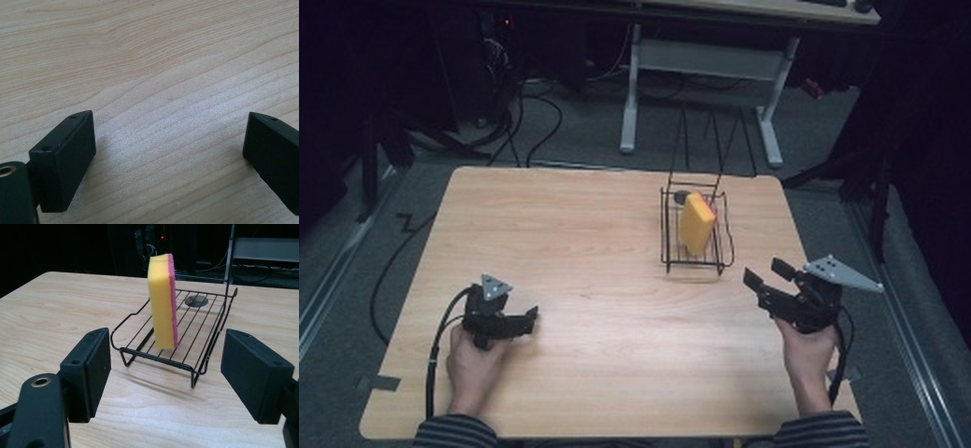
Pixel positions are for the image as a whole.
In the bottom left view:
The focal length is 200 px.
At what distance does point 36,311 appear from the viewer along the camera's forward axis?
1.659 ft

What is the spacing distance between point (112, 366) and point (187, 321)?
0.17 meters

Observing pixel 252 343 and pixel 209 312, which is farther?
pixel 209 312

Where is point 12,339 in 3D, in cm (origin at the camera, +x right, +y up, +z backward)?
(-29.1, -0.7, -43.0)

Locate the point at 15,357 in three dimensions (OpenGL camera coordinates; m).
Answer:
(-0.253, -0.040, -0.382)

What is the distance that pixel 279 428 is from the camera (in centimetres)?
22.1

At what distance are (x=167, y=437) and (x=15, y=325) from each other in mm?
432

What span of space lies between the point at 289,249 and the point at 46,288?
1.57m

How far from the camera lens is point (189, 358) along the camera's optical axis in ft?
1.04

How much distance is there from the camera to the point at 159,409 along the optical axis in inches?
10.18

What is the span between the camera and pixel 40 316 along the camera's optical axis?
482mm

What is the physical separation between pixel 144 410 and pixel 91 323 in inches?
9.40

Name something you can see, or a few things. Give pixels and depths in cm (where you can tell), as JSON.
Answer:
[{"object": "yellow sponge", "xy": [163, 301], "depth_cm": 23.7}, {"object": "wire rack", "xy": [205, 329]}]

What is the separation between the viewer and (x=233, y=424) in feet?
0.76

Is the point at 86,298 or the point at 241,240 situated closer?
the point at 86,298

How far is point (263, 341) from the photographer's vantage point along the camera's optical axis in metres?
0.32

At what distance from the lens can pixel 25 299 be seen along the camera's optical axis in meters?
0.56

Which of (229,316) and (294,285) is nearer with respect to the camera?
(229,316)
